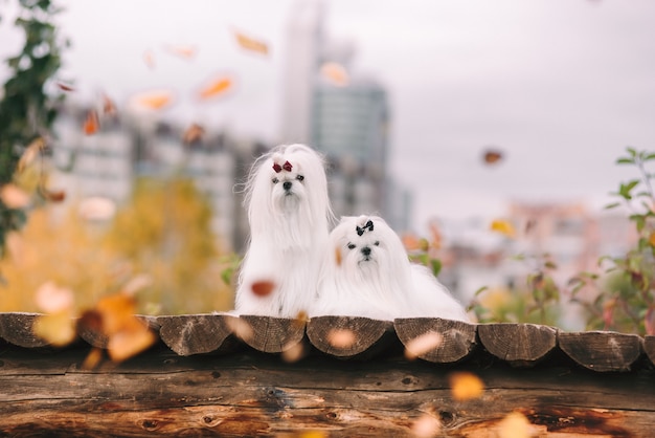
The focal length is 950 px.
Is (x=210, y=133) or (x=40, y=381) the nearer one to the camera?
(x=40, y=381)

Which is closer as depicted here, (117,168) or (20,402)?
(20,402)

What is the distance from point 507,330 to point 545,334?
3.9 inches

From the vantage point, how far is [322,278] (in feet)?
10.8

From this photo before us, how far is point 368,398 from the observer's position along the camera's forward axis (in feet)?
9.05

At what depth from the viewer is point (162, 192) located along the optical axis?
35094mm

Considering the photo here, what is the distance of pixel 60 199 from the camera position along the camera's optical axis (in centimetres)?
584

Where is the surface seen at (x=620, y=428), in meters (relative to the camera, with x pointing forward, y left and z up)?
(2.57, -0.79, -0.56)

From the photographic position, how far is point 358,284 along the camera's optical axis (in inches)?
128

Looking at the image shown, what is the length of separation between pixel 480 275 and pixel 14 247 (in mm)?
74099

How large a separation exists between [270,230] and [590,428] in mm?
1263

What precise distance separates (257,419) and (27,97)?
11.2 feet

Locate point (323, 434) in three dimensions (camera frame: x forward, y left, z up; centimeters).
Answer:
(277, 1, -62)

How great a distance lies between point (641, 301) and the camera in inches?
187

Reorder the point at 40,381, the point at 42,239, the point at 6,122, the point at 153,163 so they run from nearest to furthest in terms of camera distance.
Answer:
the point at 40,381 < the point at 6,122 < the point at 42,239 < the point at 153,163

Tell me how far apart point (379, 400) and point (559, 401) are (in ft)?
1.66

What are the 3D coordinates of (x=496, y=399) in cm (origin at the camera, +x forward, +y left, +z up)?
(268, -48, -51)

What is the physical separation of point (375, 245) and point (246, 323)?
2.43 feet

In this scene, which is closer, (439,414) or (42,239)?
(439,414)

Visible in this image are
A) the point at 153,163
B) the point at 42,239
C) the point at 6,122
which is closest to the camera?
the point at 6,122

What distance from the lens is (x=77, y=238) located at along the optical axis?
25.2 m

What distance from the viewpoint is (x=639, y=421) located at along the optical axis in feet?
8.45

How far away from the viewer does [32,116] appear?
18.5 feet
